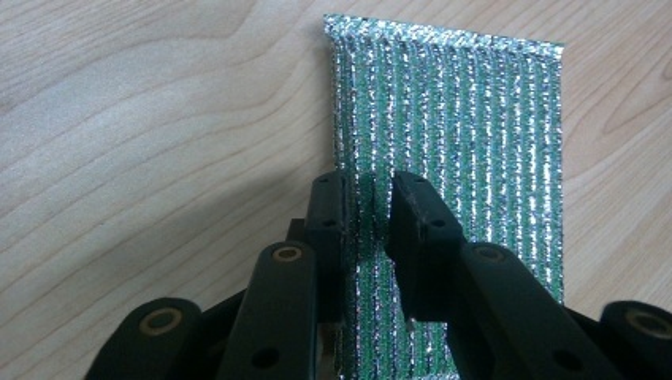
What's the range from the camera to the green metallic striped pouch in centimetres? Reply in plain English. 13.2 cm from the camera.
